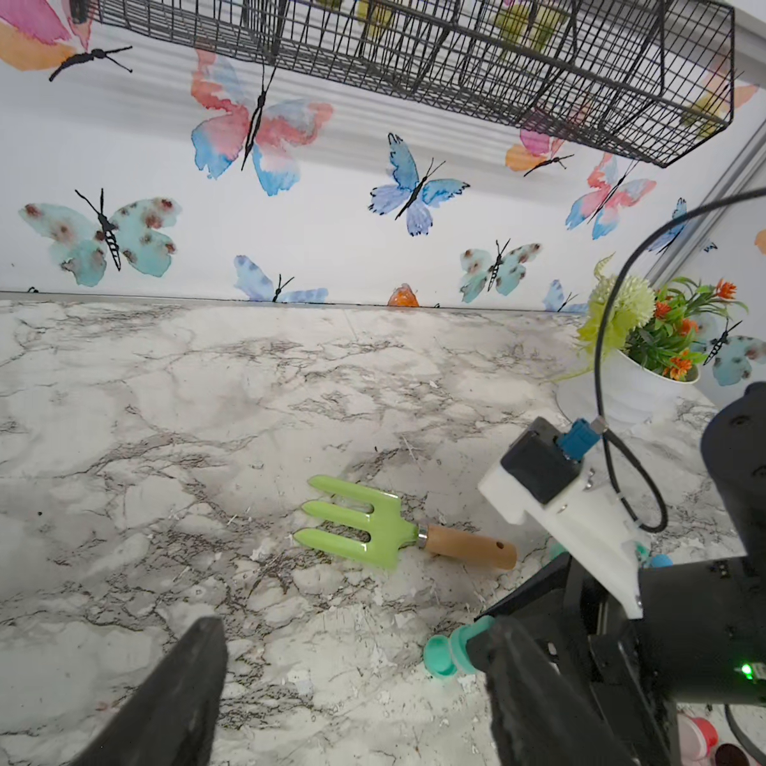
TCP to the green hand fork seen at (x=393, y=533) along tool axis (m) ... 0.220
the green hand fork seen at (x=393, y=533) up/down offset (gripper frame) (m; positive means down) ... 0.186
